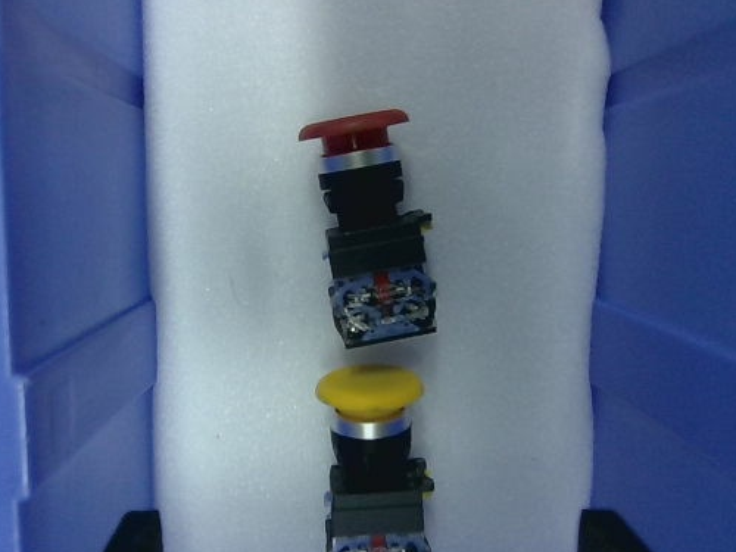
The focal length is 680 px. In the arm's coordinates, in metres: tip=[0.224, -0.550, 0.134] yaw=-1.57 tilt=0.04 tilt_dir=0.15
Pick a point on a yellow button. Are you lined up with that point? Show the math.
Yellow button: pixel (367, 393)
Spot straight below the gripper: (362, 429)
Offset right in the picture ≈ 0.002 m
Offset up in the picture ≈ 0.012 m
Picture right, in the arm's axes = (cos(yaw), sin(yaw)) = (cos(-1.57), sin(-1.57)) = (0.001, -1.000)
Picture up, in the arm's axes = (-sin(yaw), cos(yaw)) = (1.000, 0.001)
Move = offset right × picture right + offset up × picture up = 0.002 × (0.001, -1.000) + 0.012 × (1.000, 0.001) = (0.012, -0.002) m
Goal = tip + move = (0.224, -0.550) + (0.012, -0.002) = (0.236, -0.552) m
Length of the move = √(0.012² + (-0.002)²) = 0.012 m
Lined up (within 0.02 m)? 0.012 < 0.02, so yes
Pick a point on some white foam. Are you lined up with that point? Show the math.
White foam: pixel (278, 33)
Spot straight below the gripper: (362, 429)
Offset right in the picture ≈ -0.027 m
Offset up in the picture ≈ 0.142 m
Picture right, in the arm's axes = (cos(yaw), sin(yaw)) = (cos(-1.57), sin(-1.57)) = (0.001, -1.000)
Picture up, in the arm's axes = (-sin(yaw), cos(yaw)) = (1.000, 0.001)
Move = offset right × picture right + offset up × picture up = -0.027 × (0.001, -1.000) + 0.142 × (1.000, 0.001) = (0.142, 0.027) m
Goal = tip + move = (0.224, -0.550) + (0.142, 0.027) = (0.366, -0.523) m
Length of the move = √(0.142² + 0.027²) = 0.145 m
Lined up (within 0.02 m)? 0.145 ≥ 0.02, so no
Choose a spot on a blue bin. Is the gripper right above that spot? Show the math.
Blue bin: pixel (691, 336)
Spot straight below the gripper: (362, 429)
Offset right in the picture ≈ 0.094 m
Offset up in the picture ≈ 0.036 m
Picture right, in the arm's axes = (cos(yaw), sin(yaw)) = (cos(-1.57), sin(-1.57)) = (0.001, -1.000)
Picture up, in the arm's axes = (-sin(yaw), cos(yaw)) = (1.000, 0.001)
Move = offset right × picture right + offset up × picture up = 0.094 × (0.001, -1.000) + 0.036 × (1.000, 0.001) = (0.036, -0.094) m
Goal = tip + move = (0.224, -0.550) + (0.036, -0.094) = (0.260, -0.644) m
Length of the move = √(0.036² + (-0.094)²) = 0.101 m
Lined up (within 0.02 m)? 0.101 ≥ 0.02, so no
